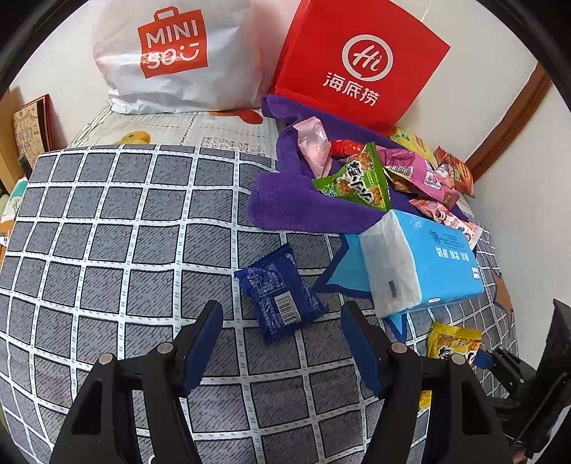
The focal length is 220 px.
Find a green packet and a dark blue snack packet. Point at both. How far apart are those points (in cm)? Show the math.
Green packet: pixel (357, 180), depth ≈ 20.1 cm
Dark blue snack packet: pixel (280, 298), depth ≈ 14.9 cm
Difference across the image ≈ 12.6 cm
Depth difference = 20.1 − 14.9 = 5.2 cm
Distance = √(difference across the image² + depth difference²) = √(12.6² + 5.2²) = 13.6 cm
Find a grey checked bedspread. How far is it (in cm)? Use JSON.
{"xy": [106, 250], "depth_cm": 13.3}
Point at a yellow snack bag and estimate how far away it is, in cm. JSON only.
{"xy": [453, 344], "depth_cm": 14.9}
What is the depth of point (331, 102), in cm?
29.5
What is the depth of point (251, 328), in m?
0.146
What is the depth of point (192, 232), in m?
0.163
